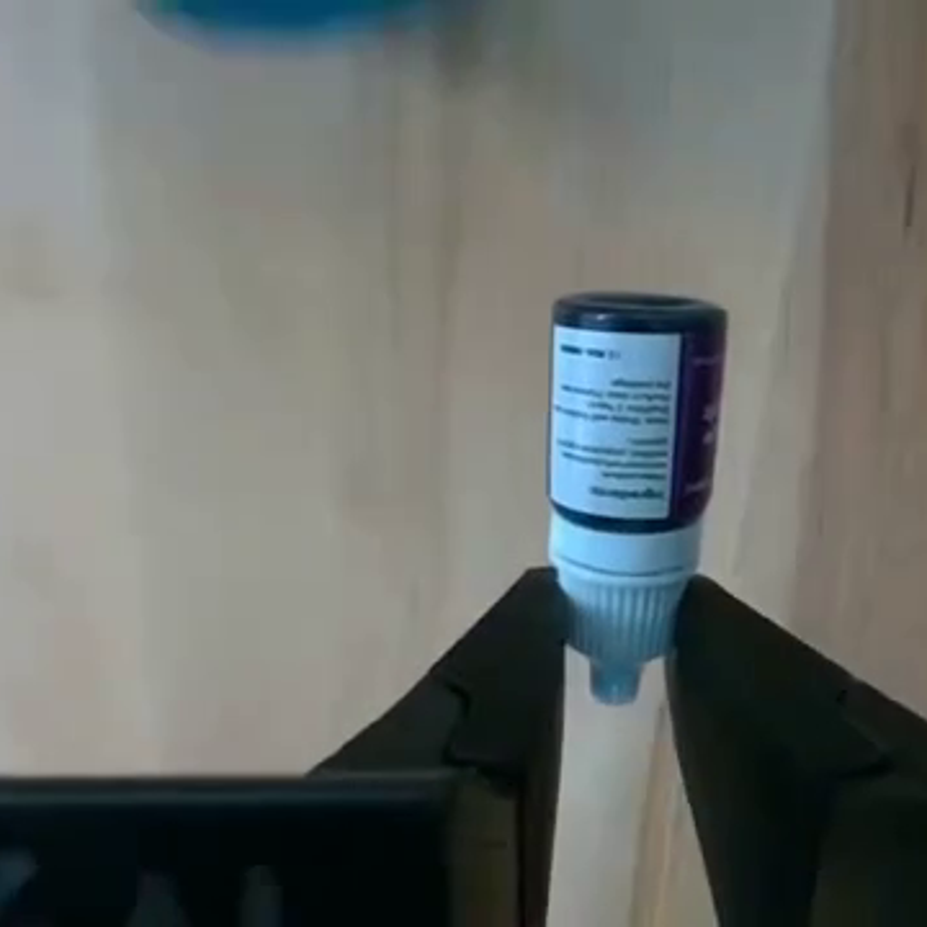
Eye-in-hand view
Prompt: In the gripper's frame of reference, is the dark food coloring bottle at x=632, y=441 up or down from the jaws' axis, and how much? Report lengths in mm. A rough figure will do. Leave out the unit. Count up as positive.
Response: 30

